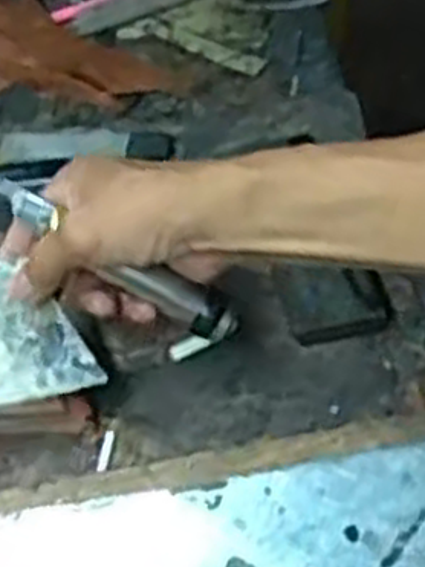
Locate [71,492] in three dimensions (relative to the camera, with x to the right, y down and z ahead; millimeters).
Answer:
(-70, 103, 551)

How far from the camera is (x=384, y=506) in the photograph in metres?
0.517

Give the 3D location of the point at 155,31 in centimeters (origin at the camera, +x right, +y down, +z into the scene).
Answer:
(-4.3, -18.8, 81.8)

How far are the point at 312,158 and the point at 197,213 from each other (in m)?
0.062

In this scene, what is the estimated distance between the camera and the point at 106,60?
0.798 m

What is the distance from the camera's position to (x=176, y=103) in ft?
2.487

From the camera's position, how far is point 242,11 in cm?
81.6

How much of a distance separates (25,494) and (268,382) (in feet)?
0.464

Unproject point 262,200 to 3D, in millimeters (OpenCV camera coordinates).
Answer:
(22, -37, 496)

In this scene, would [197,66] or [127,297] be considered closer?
[127,297]

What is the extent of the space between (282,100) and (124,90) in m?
0.115

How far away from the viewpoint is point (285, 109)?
2.402ft

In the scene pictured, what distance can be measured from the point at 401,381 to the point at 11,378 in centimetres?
20.6

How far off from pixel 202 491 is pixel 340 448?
2.76 inches

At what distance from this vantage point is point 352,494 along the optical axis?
1.711ft

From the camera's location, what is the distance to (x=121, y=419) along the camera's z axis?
1.953 ft

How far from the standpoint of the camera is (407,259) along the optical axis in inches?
18.53

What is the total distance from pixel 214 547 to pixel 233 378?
11.2 centimetres

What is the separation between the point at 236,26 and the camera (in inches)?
31.82
